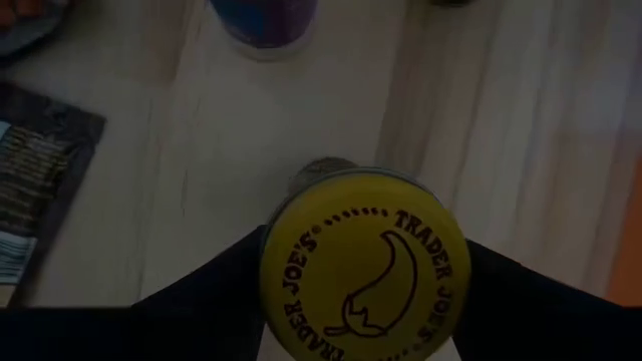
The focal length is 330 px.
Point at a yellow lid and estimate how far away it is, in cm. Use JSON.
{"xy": [366, 262], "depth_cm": 7.2}
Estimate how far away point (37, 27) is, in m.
0.143
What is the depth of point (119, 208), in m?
0.168
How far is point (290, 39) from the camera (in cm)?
14.9
